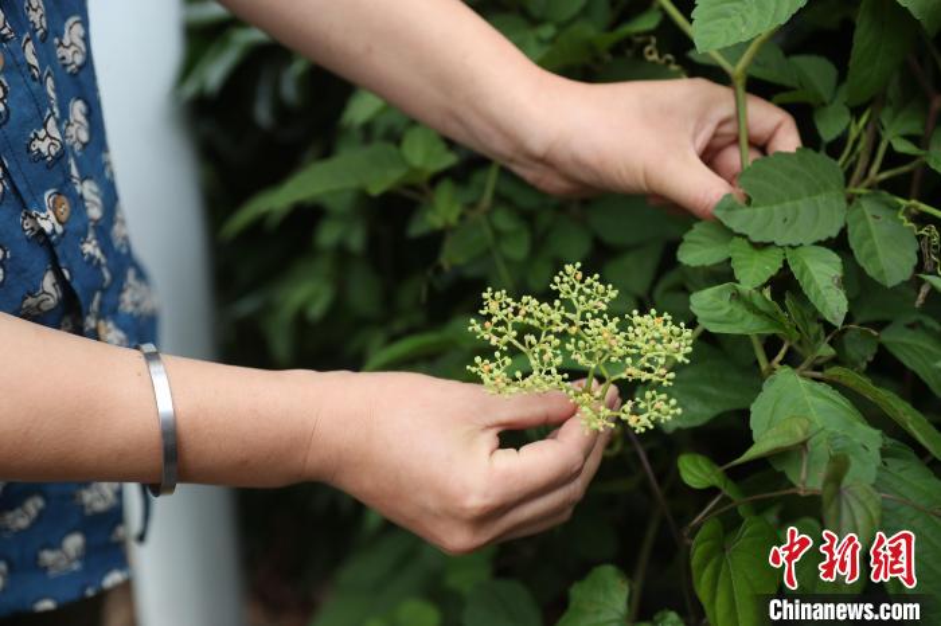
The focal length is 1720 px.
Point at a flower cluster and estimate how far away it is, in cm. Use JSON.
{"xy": [581, 347], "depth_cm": 66.7}
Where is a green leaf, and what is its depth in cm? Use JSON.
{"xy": [324, 182], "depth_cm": 90.2}
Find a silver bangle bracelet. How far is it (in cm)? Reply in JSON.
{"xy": [164, 421], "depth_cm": 66.4}
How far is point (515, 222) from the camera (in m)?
0.900
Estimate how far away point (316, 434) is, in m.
0.690
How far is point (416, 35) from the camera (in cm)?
79.8
